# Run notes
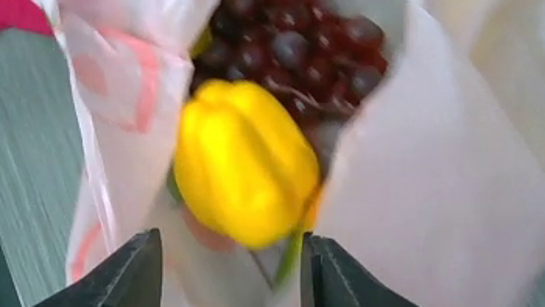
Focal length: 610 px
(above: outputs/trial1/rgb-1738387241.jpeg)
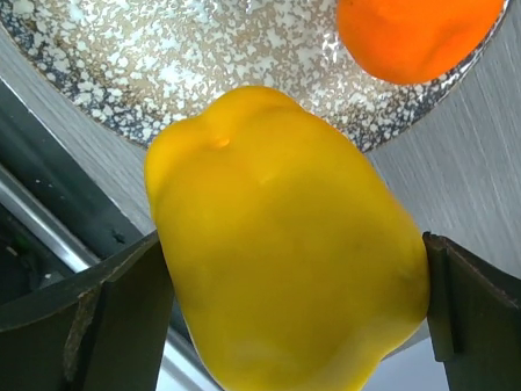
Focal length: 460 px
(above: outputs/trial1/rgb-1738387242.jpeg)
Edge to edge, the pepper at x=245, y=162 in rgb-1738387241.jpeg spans 7.6cm.
